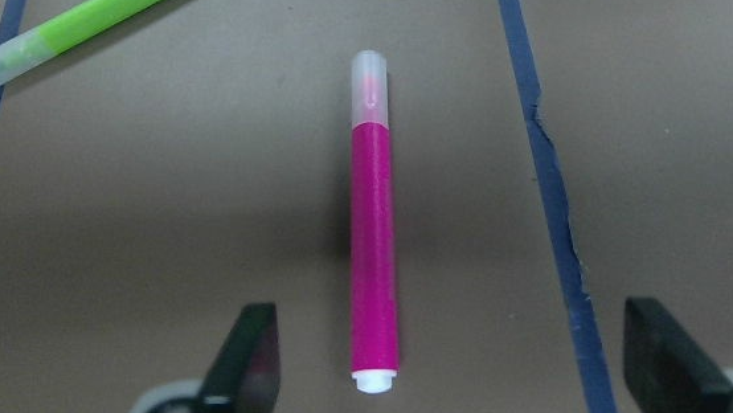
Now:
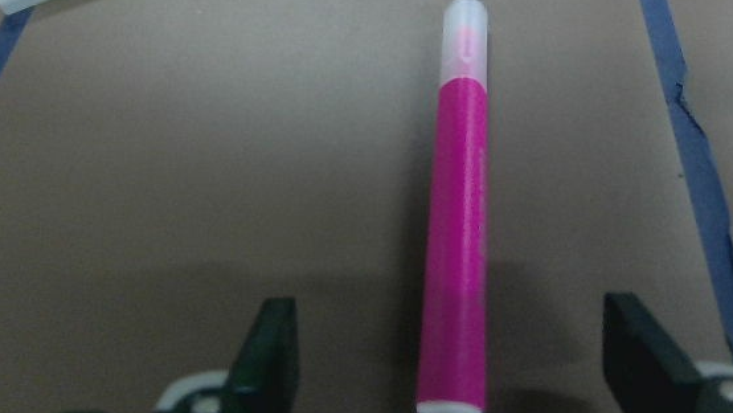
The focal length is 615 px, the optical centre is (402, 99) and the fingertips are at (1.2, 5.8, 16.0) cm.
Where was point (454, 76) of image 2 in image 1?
[362, 121]
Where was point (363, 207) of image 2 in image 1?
[301, 230]
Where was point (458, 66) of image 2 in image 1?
[364, 112]
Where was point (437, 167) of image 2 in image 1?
[354, 196]
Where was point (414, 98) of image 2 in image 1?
[334, 136]
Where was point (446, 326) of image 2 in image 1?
[367, 316]
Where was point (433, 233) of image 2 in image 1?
[354, 247]
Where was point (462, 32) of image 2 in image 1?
[366, 82]
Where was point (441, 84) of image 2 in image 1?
[352, 127]
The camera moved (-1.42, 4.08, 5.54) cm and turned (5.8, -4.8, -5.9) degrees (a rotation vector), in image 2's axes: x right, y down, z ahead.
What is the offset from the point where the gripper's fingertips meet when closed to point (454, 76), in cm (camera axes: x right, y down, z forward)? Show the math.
Same point in image 1: (362, 121)
Lens distortion: small
Corrected for the turn = (362, 121) rotated by (-5.8, 4.8, 5.9) degrees = (408, 182)
Parallax in y = 182 - 76 = 106 px
Pixels from centre = 182 - 99 = 83 px
Depth = (focal length × move down - pixels from centre × move ahead) / parallax = (615 × 4.08 - 83 × 5.54) / 106 = (2509.2 - 459.82) / 106 = 2049.38 / 106 = 19.3 cm
Right of the camera = (x - centre x) × depth / focal length = (454 - 402) × 19.3 / 615 = 1.6 cm
Down from the camera = (y - centre y) × depth / focal length = (76 - 99) × 19.3 / 615 = -0.7 cm
From the fingertips = (right, down, depth) - fingertips = (1.6, -0.7, 19.3) - (1.2, 5.8, 16.0) = (0.4, -6.5, 3.3) cm
Between the fingers? no
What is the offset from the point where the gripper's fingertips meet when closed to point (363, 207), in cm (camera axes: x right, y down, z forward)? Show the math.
Same point in image 1: (301, 230)
Lens distortion: small
Corrected for the turn = (301, 230) rotated by (-5.8, 4.8, 5.9) degrees = (335, 286)
Parallax in y = 286 - 207 = 79 px
Pixels from centre = 286 - 99 = 187 px
Depth = (focal length × move down - pixels from centre × move ahead) / parallax = (615 × 4.08 - 187 × 5.54) / 79 = (2509.2 - 1035.98) / 79 = 1473.22 / 79 = 18.6 cm
Right of the camera = (x - centre x) × depth / focal length = (363 - 402) × 18.6 / 615 = -1.2 cm
Down from the camera = (y - centre y) × depth / focal length = (207 - 99) × 18.6 / 615 = 3.3 cm
From the fingertips = (right, down, depth) - fingertips = (-1.2, 3.3, 18.6) - (1.2, 5.8, 16.0) = (-2.4, -2.5, 2.6) cm
Between the fingers? no
